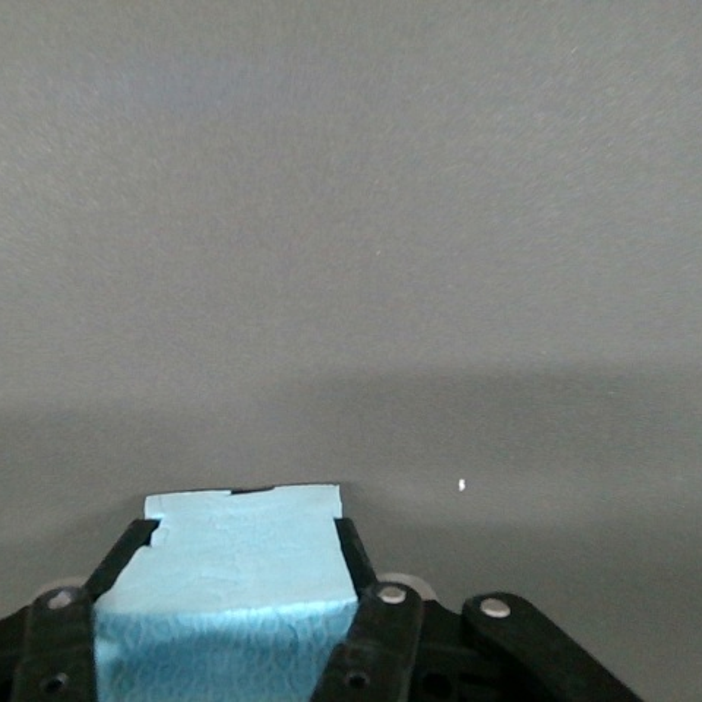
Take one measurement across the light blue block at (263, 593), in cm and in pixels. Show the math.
Real size ≈ 5.2 cm
Opposite edges: (104, 593), (354, 593)
Size in the image = 354 - 104 = 250 px
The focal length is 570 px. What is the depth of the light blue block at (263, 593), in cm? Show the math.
Depth = focal length × real size / size in the image = 570 × 5.2 / 250 = 11.9 cm
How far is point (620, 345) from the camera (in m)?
0.17
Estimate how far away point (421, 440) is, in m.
0.17
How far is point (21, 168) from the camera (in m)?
0.16
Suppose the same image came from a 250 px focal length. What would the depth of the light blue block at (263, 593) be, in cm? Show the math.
Depth = focal length × real size / size in the image = 250 × 5.2 / 250 = 5.2 cm
